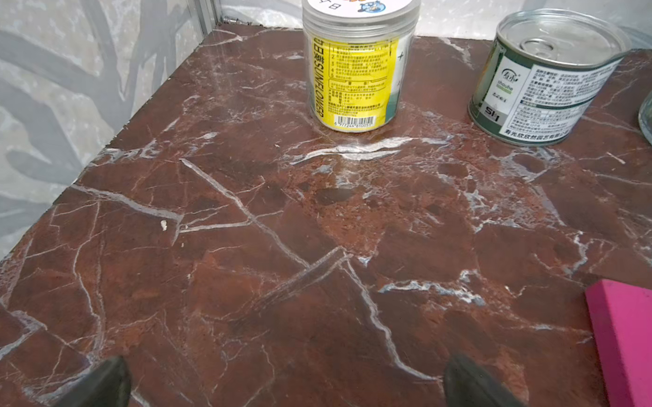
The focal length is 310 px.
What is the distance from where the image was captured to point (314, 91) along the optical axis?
10.31 inches

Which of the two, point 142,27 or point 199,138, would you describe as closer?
point 199,138

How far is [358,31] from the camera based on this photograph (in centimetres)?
20.5

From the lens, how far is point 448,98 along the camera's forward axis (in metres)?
0.296

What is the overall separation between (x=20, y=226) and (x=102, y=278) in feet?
0.434

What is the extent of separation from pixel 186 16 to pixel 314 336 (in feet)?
1.369

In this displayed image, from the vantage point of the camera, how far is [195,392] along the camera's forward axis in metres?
0.152

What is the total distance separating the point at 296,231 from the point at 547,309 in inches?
5.60

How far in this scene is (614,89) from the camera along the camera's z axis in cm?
30.2

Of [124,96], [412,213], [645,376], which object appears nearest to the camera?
[645,376]

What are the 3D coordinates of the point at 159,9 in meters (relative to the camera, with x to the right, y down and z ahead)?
(-0.200, -0.218, 0.345)

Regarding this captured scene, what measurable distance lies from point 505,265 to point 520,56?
0.418ft

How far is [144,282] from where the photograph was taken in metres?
0.184

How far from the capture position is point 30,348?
0.520 ft

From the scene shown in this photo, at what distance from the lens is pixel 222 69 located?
330 mm

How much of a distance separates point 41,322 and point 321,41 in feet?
0.805

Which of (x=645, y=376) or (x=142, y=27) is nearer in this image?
(x=645, y=376)

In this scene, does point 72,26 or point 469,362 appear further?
point 72,26

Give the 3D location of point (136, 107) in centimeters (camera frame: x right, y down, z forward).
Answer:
(-22.2, -10.5, 33.7)

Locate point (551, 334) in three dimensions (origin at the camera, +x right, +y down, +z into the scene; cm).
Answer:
(11.2, 6.1, 17.7)

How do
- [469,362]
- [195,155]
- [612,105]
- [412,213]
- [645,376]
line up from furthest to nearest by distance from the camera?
1. [612,105]
2. [195,155]
3. [412,213]
4. [645,376]
5. [469,362]

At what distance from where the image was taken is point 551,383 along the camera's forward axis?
0.164 metres

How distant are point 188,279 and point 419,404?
13.8 centimetres
